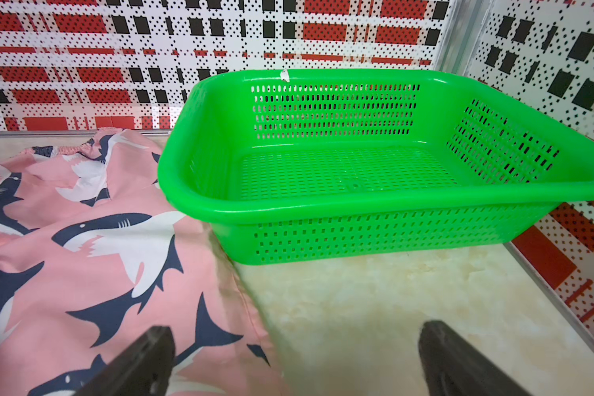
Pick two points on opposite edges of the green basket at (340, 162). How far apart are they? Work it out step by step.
Actual span ~ 37.4 cm
Edges: (158, 175), (588, 138)
Span in pixels = sqrt((588 - 158)**2 + (175 - 138)**2) = 432 px
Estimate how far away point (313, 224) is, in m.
0.21
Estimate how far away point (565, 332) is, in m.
0.22
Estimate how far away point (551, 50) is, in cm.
30.2
